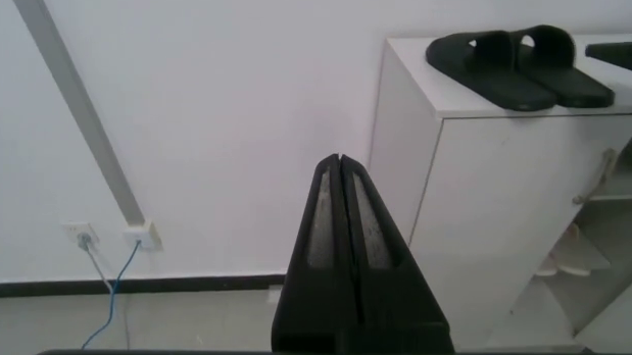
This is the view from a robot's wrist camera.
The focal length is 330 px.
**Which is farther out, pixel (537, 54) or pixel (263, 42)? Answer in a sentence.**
Pixel (263, 42) sits farther back.

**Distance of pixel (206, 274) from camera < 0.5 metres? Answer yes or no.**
No

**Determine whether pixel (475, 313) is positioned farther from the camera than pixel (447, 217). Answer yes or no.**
Yes

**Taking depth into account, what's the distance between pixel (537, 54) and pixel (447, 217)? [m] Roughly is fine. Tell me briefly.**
Roughly 0.24 metres.

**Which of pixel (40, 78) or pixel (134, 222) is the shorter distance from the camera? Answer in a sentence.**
The nearer one is pixel (40, 78).

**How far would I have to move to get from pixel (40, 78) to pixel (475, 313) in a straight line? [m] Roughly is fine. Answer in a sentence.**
The distance is about 0.87 metres.

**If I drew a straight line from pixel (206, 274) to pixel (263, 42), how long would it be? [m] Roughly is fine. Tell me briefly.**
~0.63 metres

